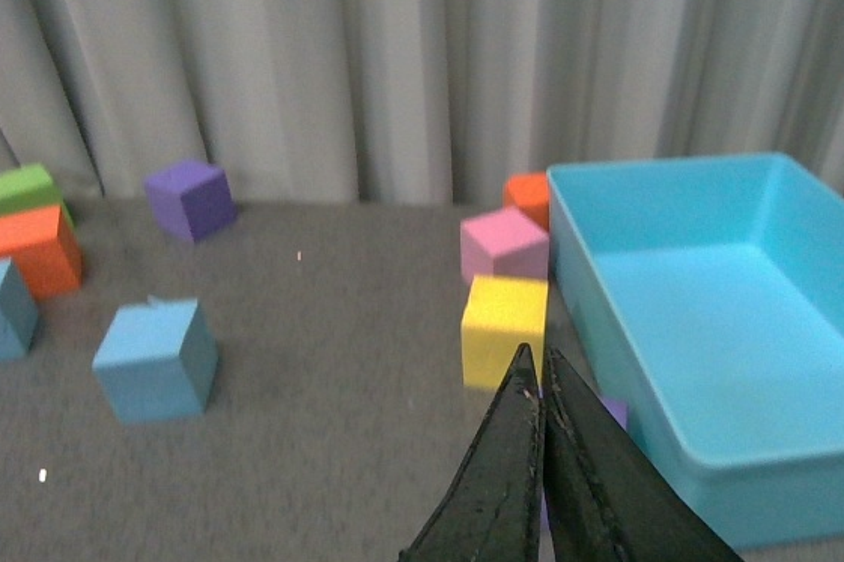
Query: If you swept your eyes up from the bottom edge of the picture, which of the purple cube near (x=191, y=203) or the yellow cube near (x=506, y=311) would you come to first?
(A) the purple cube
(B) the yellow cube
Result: B
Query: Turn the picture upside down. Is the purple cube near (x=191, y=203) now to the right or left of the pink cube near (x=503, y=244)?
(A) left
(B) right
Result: B
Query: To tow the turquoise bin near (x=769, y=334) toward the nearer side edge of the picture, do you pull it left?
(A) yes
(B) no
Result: B
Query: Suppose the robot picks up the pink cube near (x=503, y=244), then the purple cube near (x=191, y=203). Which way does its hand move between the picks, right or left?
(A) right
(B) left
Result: B
